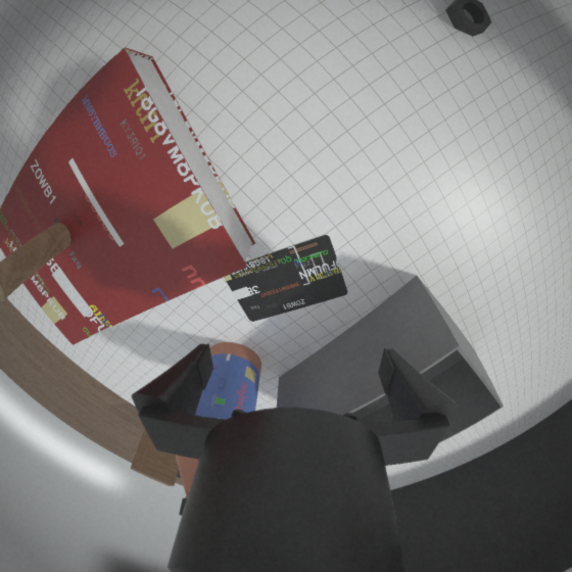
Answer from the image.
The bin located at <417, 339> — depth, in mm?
161 mm

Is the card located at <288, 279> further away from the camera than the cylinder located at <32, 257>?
yes

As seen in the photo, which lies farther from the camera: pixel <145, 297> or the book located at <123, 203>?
pixel <145, 297>

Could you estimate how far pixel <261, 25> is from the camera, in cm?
10.7 cm

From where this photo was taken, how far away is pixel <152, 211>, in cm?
14.2 cm

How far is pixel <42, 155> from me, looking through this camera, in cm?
11.6 cm

